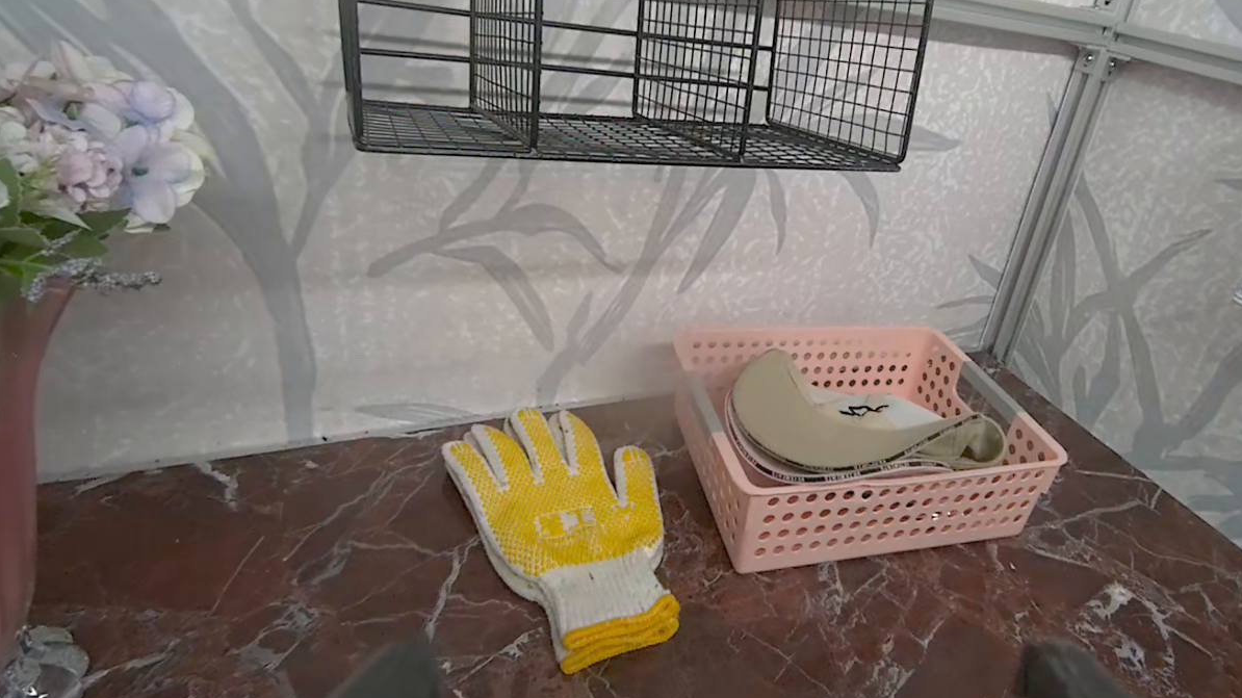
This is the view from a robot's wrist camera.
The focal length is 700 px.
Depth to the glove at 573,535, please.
50.9 centimetres
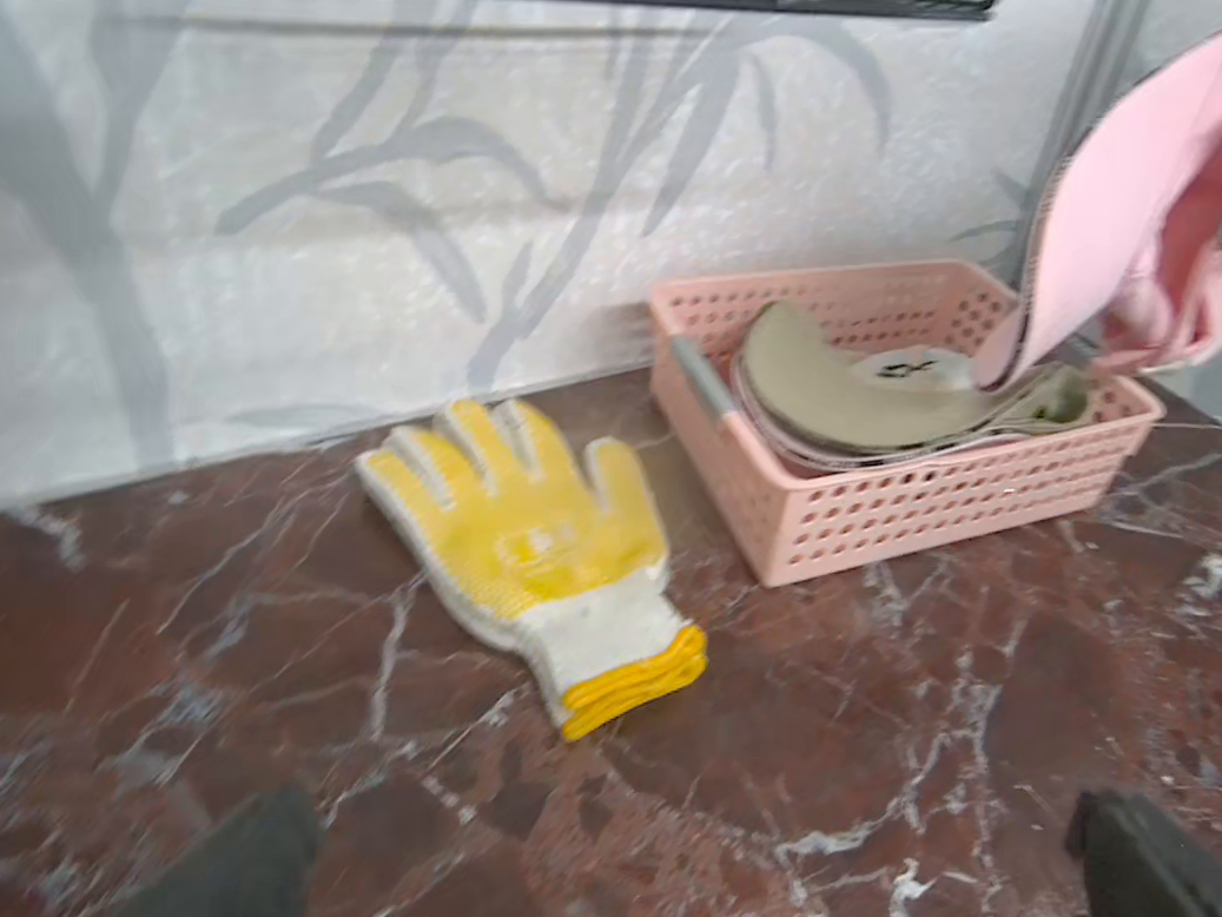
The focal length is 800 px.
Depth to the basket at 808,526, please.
43.1 centimetres
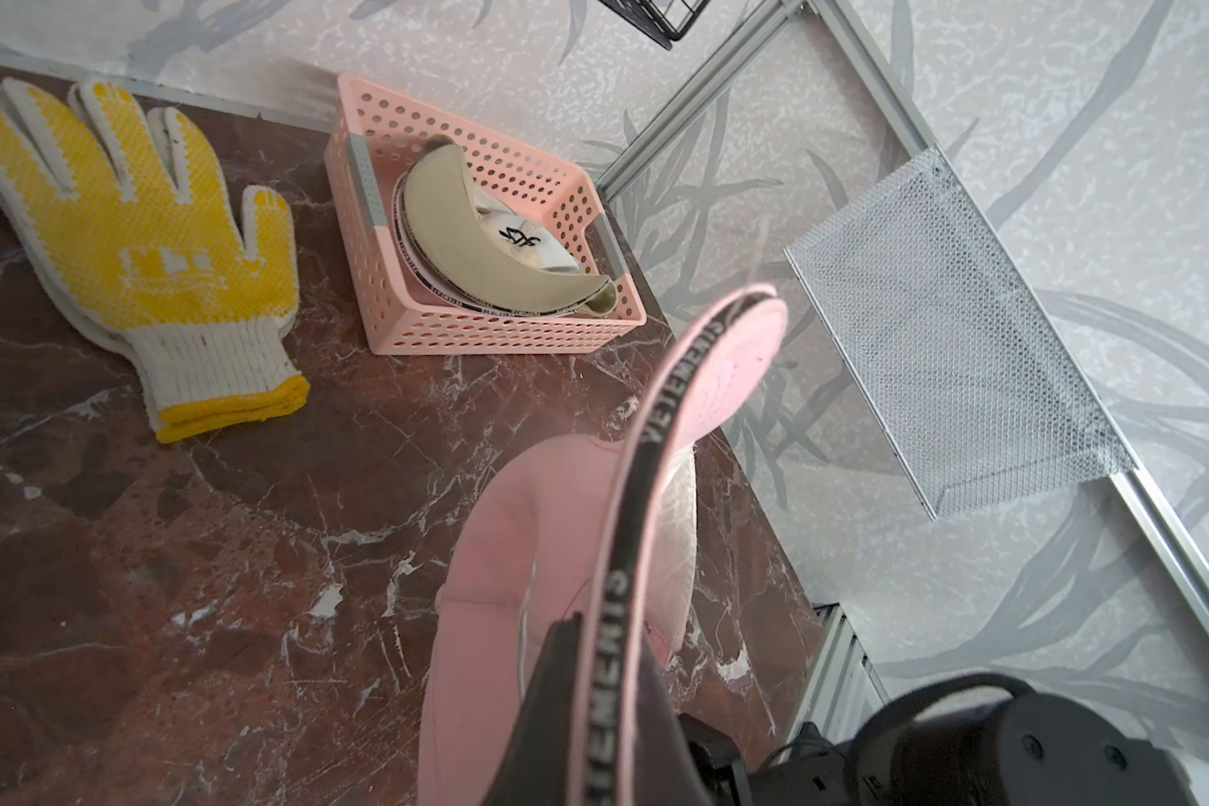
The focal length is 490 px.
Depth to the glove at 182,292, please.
30.6 centimetres
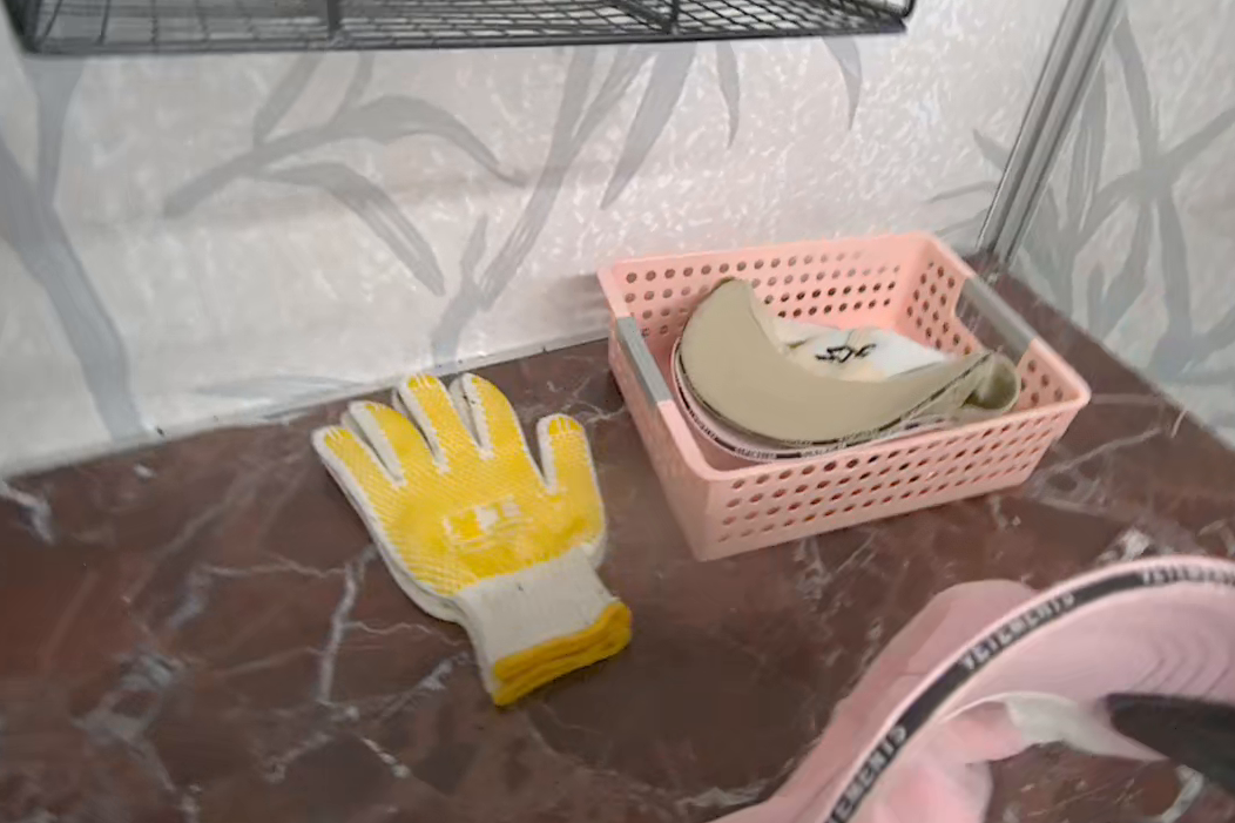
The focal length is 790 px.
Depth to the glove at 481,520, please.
47.3 centimetres
